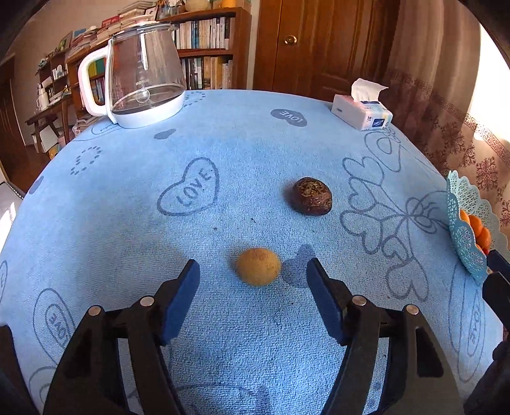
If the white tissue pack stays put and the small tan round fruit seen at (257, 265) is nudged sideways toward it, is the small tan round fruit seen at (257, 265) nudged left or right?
right
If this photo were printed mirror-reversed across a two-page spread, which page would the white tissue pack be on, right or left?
left
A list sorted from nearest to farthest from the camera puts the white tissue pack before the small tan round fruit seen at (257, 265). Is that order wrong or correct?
wrong
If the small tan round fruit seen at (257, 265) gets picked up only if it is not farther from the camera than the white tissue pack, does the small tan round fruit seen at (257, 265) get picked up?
yes
